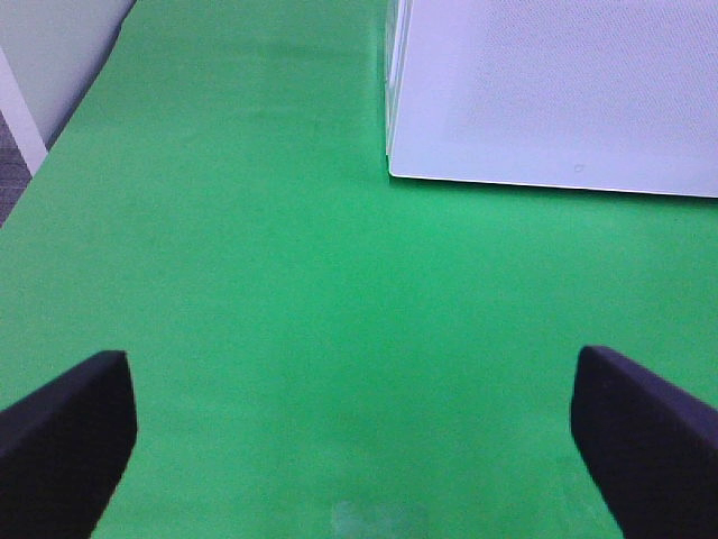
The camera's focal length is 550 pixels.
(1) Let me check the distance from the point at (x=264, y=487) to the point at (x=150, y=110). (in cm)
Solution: approx 42.9cm
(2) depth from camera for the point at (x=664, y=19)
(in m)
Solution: Depth: 0.426m.
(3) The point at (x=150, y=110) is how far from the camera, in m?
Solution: About 0.610m from the camera.
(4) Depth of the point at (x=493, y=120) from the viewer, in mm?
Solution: Around 490mm.
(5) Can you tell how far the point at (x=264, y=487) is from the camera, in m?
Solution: 0.353m or so.
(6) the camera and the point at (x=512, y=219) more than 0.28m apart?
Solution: yes
